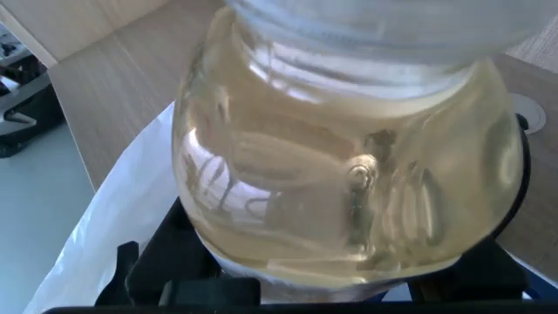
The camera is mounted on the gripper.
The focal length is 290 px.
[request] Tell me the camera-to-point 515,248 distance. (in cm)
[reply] around 24.0 centimetres
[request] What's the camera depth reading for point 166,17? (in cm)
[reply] around 60.2 centimetres
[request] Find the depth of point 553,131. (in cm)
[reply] around 29.9 centimetres
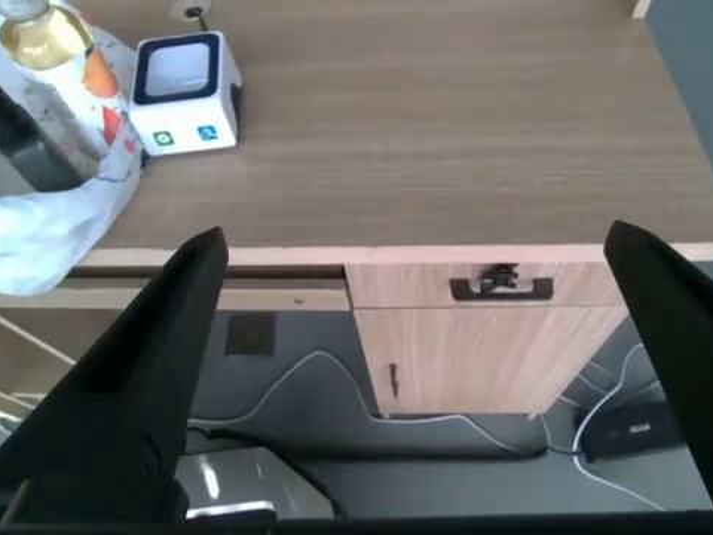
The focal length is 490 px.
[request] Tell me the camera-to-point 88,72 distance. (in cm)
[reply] around 44.6 centimetres
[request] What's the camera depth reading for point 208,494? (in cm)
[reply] around 90.7 centimetres
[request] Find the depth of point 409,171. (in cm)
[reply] around 50.4 centimetres
